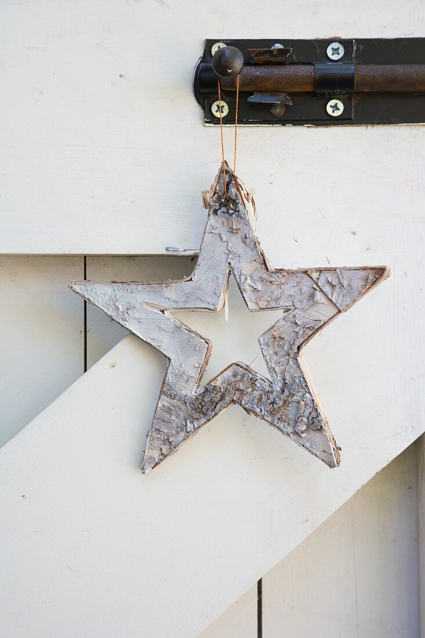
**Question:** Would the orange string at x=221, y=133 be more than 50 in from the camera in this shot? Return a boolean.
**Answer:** False

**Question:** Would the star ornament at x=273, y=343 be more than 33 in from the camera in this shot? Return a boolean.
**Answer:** False

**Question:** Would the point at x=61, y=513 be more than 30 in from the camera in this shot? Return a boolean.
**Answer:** False

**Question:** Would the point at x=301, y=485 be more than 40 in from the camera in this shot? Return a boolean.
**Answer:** False

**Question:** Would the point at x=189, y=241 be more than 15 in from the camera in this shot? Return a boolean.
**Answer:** True

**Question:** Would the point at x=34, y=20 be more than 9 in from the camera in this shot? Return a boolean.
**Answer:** True

